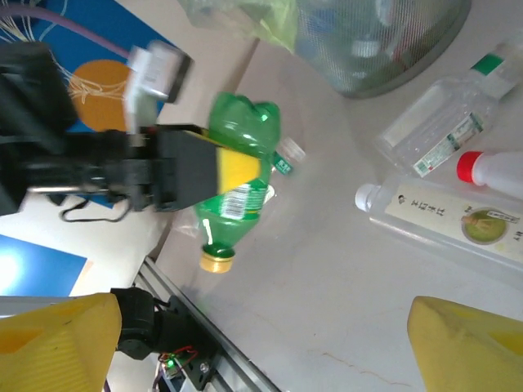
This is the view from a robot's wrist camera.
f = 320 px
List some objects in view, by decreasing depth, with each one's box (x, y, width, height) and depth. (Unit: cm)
1. clear plastic bag: [172, 137, 134, 101], 70.9 cm
2. metal mesh basket: [295, 0, 176, 97], 38.4 cm
3. clear plastic bottle: [376, 30, 147, 147], 29.9 cm
4. white bottle red cap: [457, 151, 27, 33], 29.3 cm
5. clear plastic bottle: [355, 176, 168, 109], 25.2 cm

